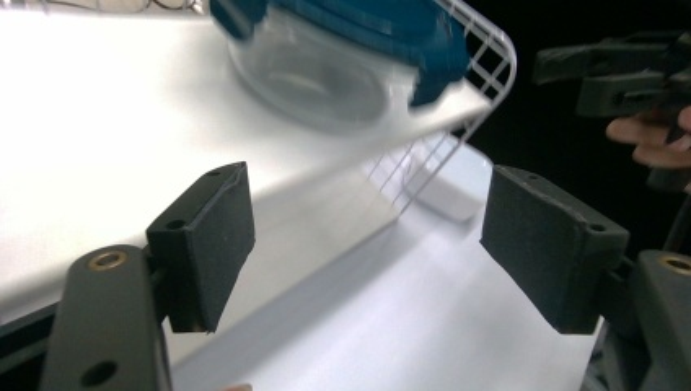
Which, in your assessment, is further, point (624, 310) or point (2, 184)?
point (2, 184)

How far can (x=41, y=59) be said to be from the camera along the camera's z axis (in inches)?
6.67

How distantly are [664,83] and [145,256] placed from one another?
291 mm

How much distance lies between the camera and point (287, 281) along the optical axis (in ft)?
1.143

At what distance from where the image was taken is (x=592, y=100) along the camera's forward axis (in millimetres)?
216

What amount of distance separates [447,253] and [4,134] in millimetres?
453

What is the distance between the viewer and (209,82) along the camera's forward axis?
0.667 ft

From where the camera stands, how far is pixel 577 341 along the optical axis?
0.476m

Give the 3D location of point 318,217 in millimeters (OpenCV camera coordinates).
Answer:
(-32, 25, 415)

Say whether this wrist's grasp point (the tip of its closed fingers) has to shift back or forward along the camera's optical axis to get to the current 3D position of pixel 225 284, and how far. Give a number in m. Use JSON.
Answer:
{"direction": "back", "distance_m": 0.021}

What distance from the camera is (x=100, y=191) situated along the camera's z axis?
13.8 cm

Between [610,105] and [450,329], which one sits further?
[450,329]

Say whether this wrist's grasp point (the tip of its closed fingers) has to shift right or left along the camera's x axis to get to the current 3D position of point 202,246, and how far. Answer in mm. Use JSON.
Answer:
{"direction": "left", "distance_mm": 35}

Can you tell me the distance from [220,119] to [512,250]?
0.507 ft

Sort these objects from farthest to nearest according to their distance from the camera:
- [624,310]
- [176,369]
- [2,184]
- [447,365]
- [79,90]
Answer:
1. [447,365]
2. [176,369]
3. [79,90]
4. [2,184]
5. [624,310]

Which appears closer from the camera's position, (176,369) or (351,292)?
(176,369)

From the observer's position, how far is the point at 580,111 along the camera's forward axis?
22.1cm

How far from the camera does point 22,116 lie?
14.7 centimetres

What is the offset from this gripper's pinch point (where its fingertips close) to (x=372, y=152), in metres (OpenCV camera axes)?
(0.012, -0.023, 0.114)

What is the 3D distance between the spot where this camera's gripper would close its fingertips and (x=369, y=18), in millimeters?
103

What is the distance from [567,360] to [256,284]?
0.405 metres

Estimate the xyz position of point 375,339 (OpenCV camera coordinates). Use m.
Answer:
(0.031, 0.147, 0.362)

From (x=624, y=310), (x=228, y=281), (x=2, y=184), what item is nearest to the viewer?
(x=624, y=310)

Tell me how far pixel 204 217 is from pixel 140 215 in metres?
0.080

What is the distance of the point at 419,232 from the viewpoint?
48.8 cm

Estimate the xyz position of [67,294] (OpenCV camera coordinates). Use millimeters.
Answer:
(-48, 17, 60)
